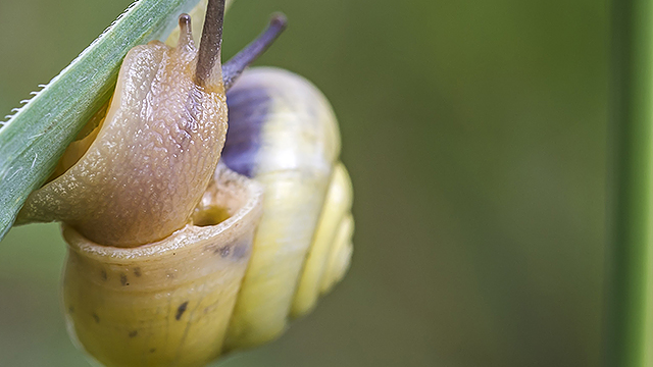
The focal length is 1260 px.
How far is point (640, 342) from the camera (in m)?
0.068
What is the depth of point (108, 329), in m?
0.068
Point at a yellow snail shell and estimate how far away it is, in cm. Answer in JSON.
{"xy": [289, 202], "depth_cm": 7.1}
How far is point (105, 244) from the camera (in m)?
0.067
